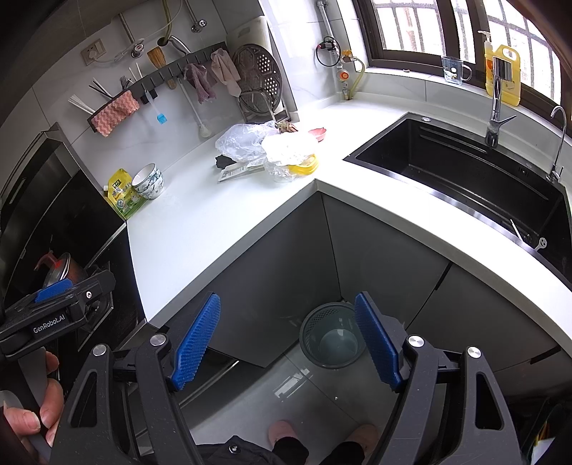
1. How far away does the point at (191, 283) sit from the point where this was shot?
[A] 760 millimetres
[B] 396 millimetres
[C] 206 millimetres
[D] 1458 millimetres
[B]
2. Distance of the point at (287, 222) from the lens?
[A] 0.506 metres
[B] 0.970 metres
[A]
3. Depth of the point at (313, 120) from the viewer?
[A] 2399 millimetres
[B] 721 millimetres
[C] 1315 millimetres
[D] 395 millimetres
[B]
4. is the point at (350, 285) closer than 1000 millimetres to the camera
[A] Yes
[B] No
[A]
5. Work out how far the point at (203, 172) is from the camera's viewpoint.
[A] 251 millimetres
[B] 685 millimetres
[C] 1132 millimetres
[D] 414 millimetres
[B]
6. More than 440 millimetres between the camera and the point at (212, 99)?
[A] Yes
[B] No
[A]
